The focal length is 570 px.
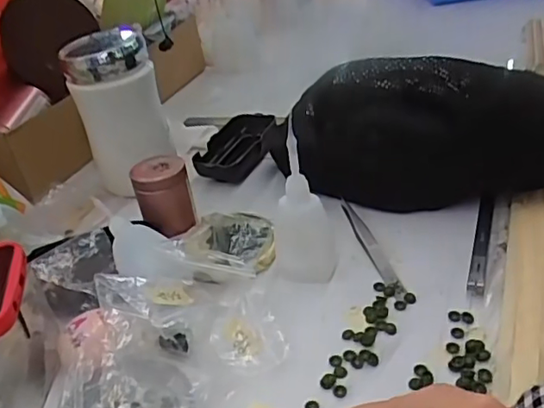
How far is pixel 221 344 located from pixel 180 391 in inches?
1.74

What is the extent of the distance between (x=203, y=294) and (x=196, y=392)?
80 mm

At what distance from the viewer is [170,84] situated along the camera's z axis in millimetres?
926

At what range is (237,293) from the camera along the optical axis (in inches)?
16.32

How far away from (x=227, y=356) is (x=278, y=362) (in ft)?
0.122

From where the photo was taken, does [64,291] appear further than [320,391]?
Yes

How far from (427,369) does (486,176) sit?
186 millimetres

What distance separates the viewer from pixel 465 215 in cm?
46.6

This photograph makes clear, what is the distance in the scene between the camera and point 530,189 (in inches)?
18.57

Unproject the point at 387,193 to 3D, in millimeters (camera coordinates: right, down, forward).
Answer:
(95, -8, 467)

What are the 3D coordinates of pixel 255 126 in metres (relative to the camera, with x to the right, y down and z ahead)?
(-0.018, -0.084, 0.624)

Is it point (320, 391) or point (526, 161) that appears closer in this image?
point (320, 391)

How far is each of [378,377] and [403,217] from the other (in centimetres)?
17.0

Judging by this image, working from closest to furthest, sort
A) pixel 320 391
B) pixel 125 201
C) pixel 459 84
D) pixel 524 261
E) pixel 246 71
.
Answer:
pixel 320 391 < pixel 524 261 < pixel 459 84 < pixel 125 201 < pixel 246 71

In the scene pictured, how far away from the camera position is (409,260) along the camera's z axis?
424mm

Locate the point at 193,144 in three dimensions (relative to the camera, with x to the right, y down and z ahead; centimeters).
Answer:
(-8.6, -6.5, 62.9)

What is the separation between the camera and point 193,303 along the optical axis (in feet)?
1.278

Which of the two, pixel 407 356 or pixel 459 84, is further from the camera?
pixel 459 84

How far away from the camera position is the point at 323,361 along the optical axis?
351 mm

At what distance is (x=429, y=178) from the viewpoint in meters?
0.449

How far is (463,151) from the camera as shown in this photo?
0.432 meters

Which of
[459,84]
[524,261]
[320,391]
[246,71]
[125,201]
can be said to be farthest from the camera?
[246,71]

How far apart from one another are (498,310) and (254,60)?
0.638 meters
